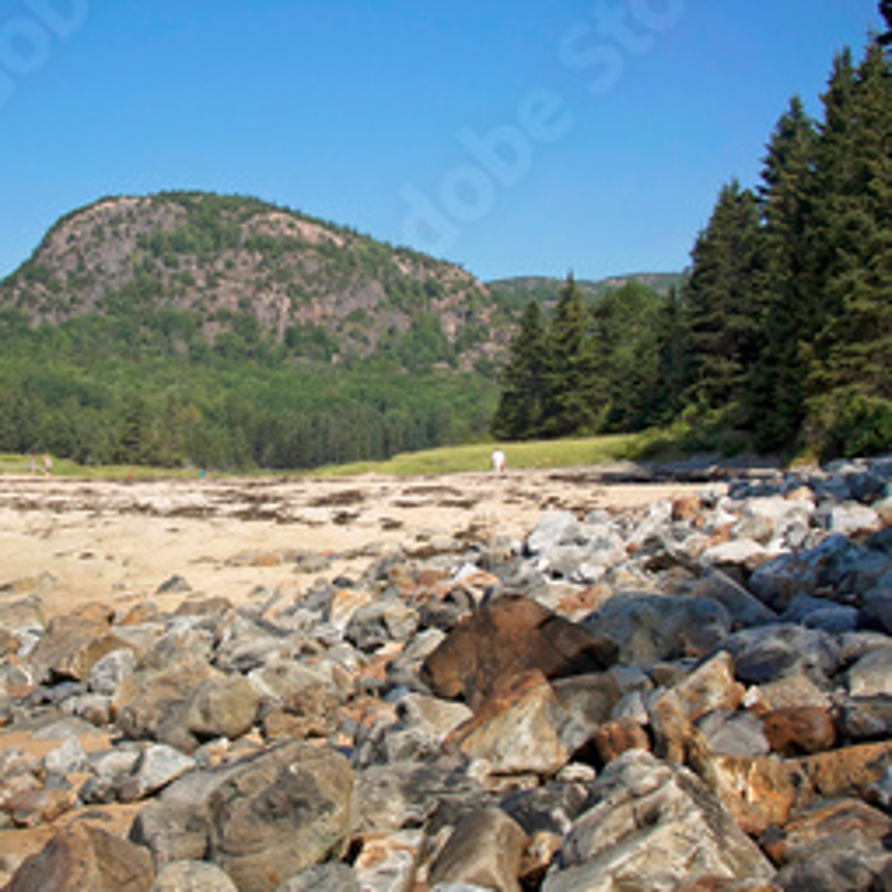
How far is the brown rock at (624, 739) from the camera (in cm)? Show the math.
Edge pixels: (590, 748), (647, 730)
Physical span: about 37.6 cm
Apparent span = sqrt((647 - 590)^2 + (748 - 730)^2) = 60 px
Focal length: about 1030 px
Distance from the camera = focal length * physical span / apparent span = 1030 * 37.6 / 60 = 645.5 cm
